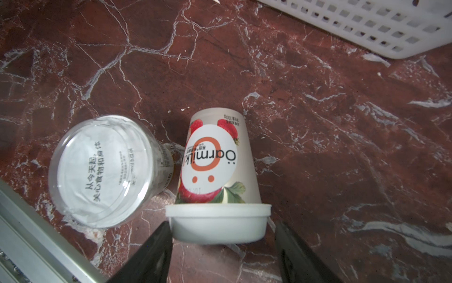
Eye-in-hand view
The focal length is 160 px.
Horizontal move in the image needed to bring the yogurt jar at (112, 167) to the white perforated plastic basket at (399, 28): right.
Looking at the image, the yogurt jar at (112, 167) is positioned relative to the white perforated plastic basket at (399, 28) in this vertical direction: down.
